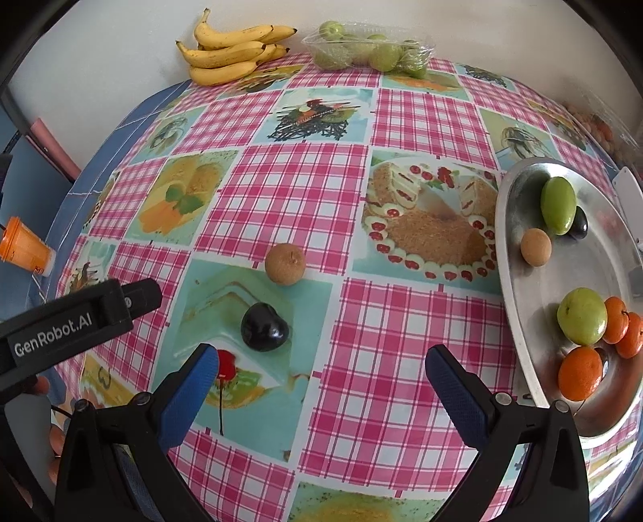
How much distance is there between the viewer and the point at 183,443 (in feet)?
0.392

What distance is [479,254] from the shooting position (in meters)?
0.142

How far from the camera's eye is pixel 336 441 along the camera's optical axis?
114 mm

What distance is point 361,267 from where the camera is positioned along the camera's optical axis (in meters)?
0.152

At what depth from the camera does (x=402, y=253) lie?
0.150 metres

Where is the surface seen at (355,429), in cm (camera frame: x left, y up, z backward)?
(-1.9, -8.4, -11.5)

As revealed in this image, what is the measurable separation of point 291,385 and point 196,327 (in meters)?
0.078

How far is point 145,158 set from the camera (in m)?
0.262

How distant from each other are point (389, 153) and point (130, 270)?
259mm

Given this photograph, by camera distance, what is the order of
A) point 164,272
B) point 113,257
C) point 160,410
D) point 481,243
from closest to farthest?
1. point 160,410
2. point 481,243
3. point 164,272
4. point 113,257

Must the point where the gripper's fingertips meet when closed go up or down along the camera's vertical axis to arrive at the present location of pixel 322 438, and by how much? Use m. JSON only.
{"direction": "down", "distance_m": 0.054}

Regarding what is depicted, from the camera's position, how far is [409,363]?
12.5 centimetres

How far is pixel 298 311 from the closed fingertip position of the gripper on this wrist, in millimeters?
27

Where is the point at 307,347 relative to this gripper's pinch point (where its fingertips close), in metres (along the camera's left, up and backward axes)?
(0.008, -0.005, -0.009)

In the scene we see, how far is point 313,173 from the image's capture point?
18.8cm

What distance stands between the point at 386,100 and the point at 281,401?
0.983 feet

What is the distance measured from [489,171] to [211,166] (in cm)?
26.4

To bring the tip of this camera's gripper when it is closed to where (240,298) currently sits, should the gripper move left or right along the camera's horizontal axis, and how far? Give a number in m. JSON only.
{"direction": "left", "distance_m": 0.053}

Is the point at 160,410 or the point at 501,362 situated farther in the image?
the point at 501,362

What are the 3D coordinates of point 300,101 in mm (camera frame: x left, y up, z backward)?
(23, 206, -237)

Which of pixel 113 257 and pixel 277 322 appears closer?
pixel 277 322

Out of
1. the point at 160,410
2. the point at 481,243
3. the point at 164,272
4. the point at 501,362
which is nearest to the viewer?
the point at 160,410

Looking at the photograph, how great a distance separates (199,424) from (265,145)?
9.56 inches

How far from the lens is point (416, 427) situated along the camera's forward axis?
0.110 metres

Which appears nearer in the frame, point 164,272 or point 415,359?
point 415,359

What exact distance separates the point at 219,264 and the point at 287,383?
97mm

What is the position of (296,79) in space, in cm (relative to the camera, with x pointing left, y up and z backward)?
(3.3, 27.9, -26.6)
